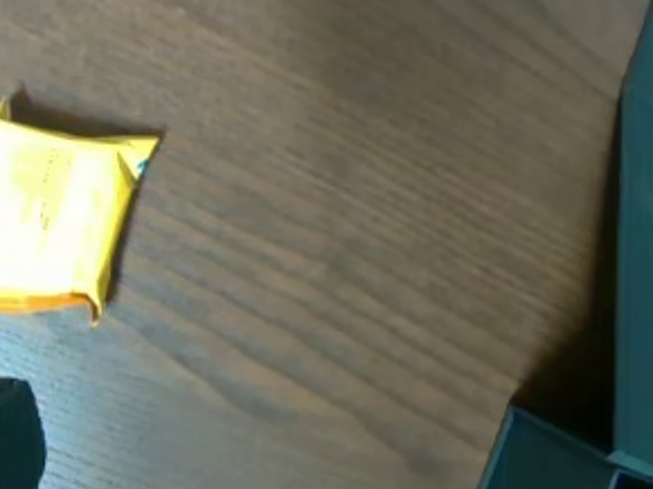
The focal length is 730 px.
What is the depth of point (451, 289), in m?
0.338
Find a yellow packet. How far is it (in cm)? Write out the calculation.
Pixel: (57, 179)
Edges: (7, 312), (67, 135)
Apparent size = sqrt((67 - 7)^2 + (312 - 135)^2) = 187 px
True size ≈ 7.4 cm
Distance = focal length * true size / apparent size = 730 * 7.4 / 187 = 28.9 cm
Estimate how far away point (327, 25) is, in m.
0.328
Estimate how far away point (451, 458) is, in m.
0.334
